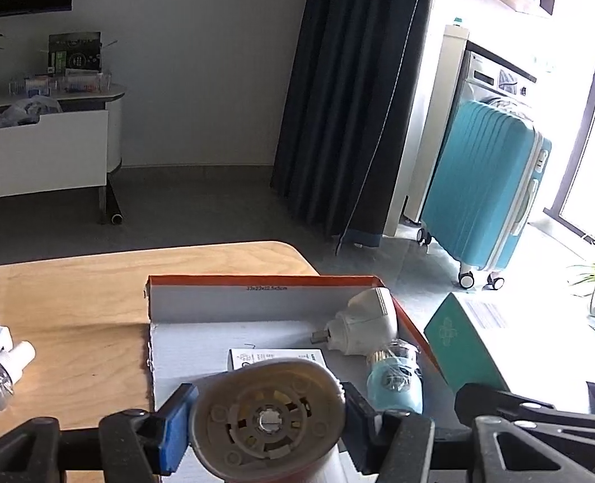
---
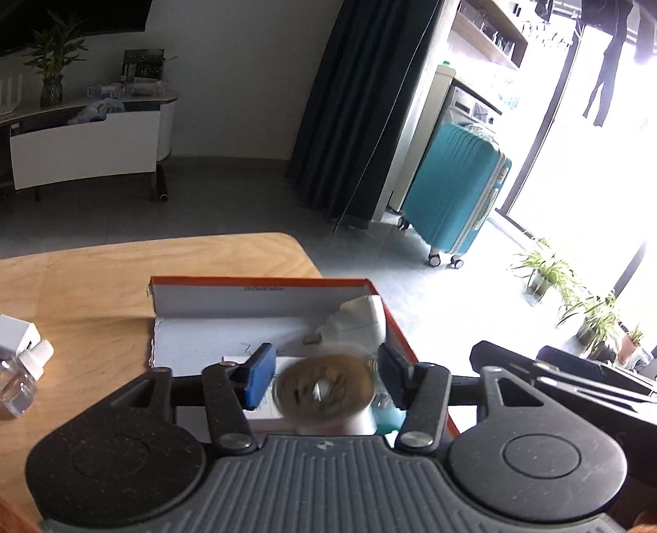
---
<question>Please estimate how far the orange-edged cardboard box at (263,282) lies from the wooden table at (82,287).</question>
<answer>Just about 198mm.</answer>
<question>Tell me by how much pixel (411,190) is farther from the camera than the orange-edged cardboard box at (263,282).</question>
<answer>Depth difference is 1096mm.</answer>
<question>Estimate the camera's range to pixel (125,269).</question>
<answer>That's 282mm.</answer>
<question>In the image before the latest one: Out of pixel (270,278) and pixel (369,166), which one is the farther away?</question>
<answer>Pixel (369,166), I'd say.</answer>
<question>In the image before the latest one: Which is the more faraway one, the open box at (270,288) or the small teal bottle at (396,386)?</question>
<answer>The open box is more distant.</answer>
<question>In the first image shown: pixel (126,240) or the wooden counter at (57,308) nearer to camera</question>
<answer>The wooden counter at (57,308).</answer>
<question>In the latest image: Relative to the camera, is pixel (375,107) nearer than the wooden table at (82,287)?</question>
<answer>No</answer>
